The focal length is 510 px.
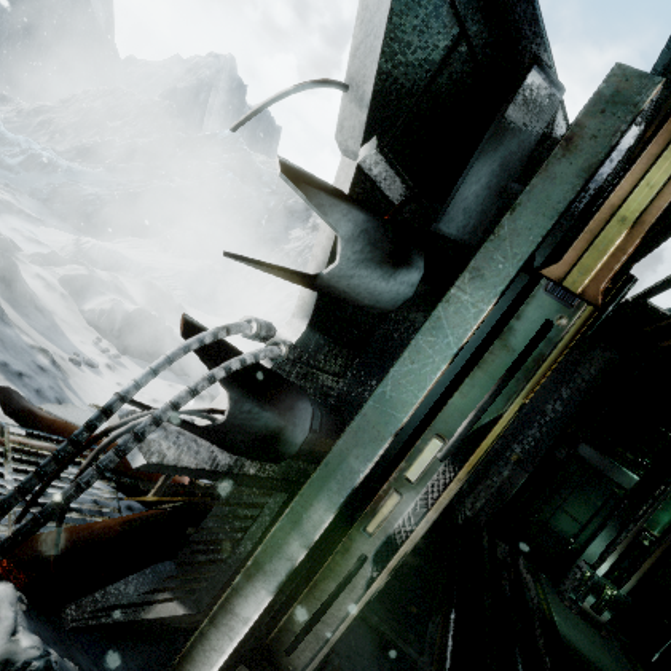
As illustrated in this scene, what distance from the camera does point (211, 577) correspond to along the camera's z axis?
7.57ft

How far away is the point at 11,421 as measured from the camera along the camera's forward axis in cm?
306

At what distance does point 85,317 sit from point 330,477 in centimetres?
507

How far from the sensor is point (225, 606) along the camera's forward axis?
1798 millimetres

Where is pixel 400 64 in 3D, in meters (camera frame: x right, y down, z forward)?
(0.19, -0.83, 1.60)

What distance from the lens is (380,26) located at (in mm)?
1502

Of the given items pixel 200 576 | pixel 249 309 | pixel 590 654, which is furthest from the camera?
pixel 249 309

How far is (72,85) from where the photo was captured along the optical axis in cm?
3889

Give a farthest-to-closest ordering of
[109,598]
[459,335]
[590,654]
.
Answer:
[590,654]
[109,598]
[459,335]

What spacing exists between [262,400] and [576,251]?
1113mm

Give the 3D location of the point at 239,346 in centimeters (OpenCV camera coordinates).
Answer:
(-181, 21, 937)

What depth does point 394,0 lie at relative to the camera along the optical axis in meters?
1.46

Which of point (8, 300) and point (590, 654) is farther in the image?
point (590, 654)

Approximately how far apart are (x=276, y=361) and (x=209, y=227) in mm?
14134

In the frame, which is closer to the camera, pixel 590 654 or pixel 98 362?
pixel 98 362

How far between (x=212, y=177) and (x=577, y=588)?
14.0 meters

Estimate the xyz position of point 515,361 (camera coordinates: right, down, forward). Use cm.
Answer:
(50, 7, 148)

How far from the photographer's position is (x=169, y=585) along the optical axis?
2.28 m

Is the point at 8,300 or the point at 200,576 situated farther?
the point at 8,300

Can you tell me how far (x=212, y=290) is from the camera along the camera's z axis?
13.2 meters

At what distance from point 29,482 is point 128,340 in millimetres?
4842

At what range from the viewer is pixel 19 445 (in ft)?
8.35

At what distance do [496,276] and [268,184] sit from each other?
58.7ft
